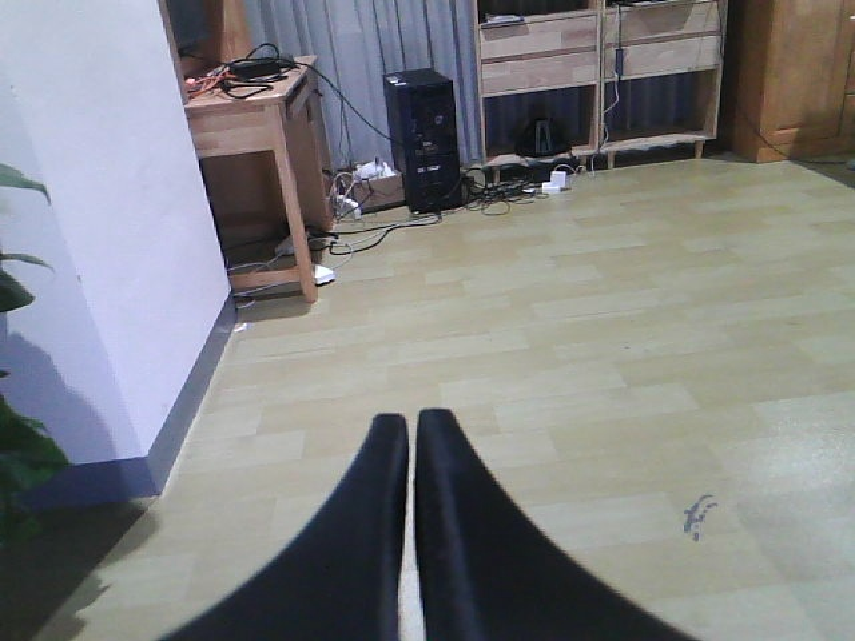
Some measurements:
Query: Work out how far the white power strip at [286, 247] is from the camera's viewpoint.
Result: 285.9cm
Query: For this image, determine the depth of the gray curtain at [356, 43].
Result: 345.7cm
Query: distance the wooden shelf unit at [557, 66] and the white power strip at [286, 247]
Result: 154.3cm
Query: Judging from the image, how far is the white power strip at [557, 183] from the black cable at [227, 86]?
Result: 163.1cm
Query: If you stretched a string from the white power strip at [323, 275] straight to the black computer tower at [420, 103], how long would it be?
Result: 93.9cm
